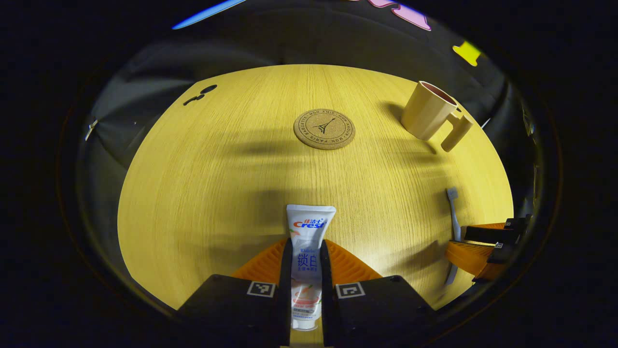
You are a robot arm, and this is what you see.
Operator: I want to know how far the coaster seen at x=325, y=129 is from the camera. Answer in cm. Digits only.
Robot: 21.9
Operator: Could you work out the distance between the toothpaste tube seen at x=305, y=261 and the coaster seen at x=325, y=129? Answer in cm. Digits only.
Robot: 19.5
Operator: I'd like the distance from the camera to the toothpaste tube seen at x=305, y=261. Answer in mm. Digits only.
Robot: 112
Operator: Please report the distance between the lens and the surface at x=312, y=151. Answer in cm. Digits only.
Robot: 20.1
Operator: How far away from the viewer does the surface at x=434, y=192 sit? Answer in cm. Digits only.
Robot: 18.1
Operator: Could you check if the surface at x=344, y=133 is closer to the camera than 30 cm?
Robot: yes
